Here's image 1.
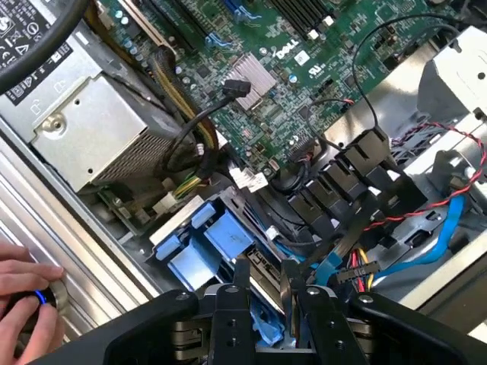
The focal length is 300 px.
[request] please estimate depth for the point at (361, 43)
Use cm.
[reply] 30.7
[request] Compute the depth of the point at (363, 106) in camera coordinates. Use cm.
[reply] 33.3
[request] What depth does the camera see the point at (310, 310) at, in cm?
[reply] 9.5
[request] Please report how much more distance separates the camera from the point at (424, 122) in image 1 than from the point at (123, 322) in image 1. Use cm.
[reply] 21.9
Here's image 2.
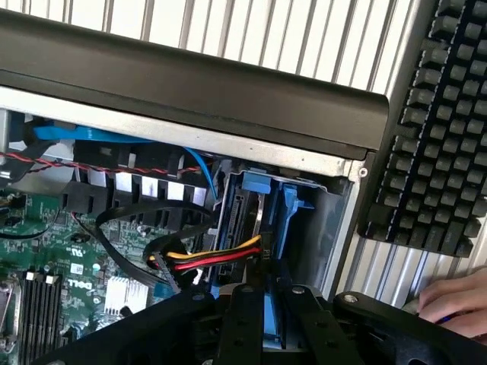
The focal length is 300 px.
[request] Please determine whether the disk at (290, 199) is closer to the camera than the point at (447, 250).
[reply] yes
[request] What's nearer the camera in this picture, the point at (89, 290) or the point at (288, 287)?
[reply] point at (288, 287)
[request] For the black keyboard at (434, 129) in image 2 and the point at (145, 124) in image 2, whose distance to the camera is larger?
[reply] black keyboard at (434, 129) in image 2
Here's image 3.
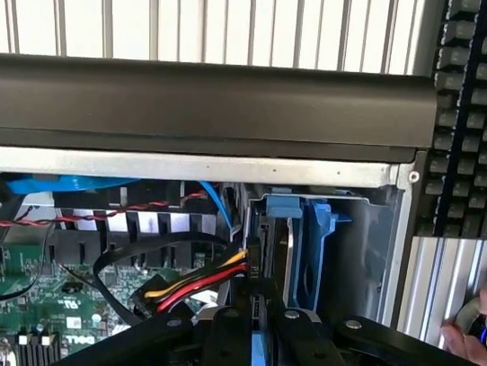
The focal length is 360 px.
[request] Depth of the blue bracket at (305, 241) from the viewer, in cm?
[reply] 23.0
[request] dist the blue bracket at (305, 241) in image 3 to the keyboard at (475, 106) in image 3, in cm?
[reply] 19.3
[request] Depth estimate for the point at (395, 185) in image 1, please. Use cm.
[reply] 24.5
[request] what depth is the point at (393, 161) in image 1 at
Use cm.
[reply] 25.1
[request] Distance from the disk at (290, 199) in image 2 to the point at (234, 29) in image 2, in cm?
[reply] 21.3
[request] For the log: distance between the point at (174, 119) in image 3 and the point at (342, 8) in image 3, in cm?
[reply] 24.0
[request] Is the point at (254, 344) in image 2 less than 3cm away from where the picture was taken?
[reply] no
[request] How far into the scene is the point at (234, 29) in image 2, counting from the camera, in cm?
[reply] 31.3
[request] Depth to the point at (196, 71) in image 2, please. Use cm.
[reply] 15.0
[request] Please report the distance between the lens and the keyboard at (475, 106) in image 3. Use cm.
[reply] 29.8
